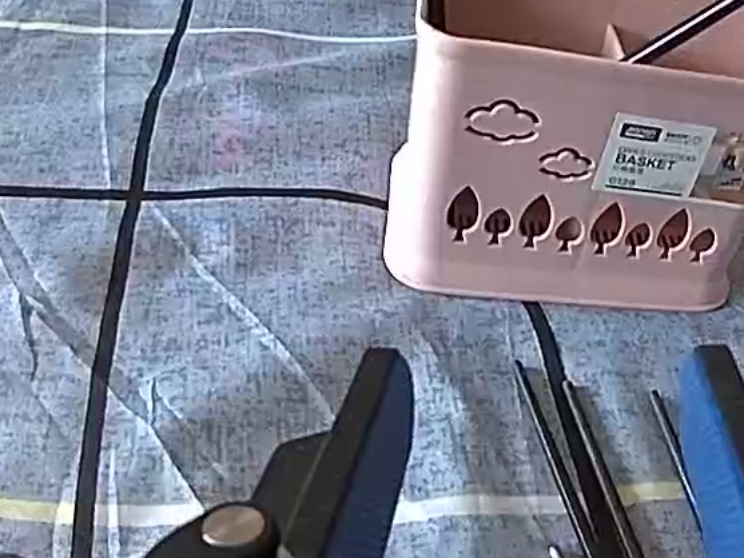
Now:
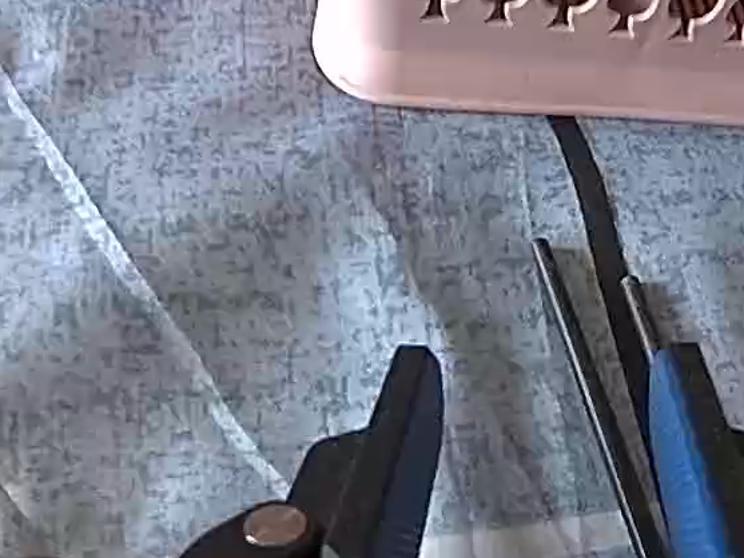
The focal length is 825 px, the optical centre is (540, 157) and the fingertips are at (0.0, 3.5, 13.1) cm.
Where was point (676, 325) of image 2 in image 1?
[594, 407]
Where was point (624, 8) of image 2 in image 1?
[565, 237]
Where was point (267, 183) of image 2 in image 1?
[365, 324]
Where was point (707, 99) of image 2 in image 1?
[618, 292]
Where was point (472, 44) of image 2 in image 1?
[480, 257]
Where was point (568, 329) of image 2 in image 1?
[532, 407]
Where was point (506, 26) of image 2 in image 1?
[499, 246]
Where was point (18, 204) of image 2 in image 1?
[214, 324]
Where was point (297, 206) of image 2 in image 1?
[382, 336]
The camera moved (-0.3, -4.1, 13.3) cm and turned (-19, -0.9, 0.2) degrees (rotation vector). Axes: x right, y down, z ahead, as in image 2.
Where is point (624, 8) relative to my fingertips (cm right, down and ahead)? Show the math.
In image 1: (565, 237)
Lens distortion: too large to triangulate
Estimated depth ≈ 17.4 cm
Right of the camera = (x − centre x) × depth / focal length = (624 − 540) × 17.4 / 825 = 1.8 cm
Down from the camera = (y − centre y) × depth / focal length = (8 − 157) × 17.4 / 825 = -3.1 cm
From the fingertips = (right, down, depth) − fingertips = (1.8, -3.1, 17.4) − (0.0, 3.5, 13.1) = (1.8, -6.6, 4.3) cm
Between the fingers? no
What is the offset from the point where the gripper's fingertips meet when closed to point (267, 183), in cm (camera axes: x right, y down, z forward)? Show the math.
In image 1: (365, 324)
Lens distortion: too large to triangulate
Estimated depth ≈ 15.9 cm
Right of the camera ≈ -5.5 cm
Down from the camera ≈ 0.5 cm
From the fingertips = (right, down, depth) − fingertips = (-5.5, 0.5, 15.9) − (0.0, 3.5, 13.1) = (-5.5, -3.0, 2.8) cm
Between the fingers? no
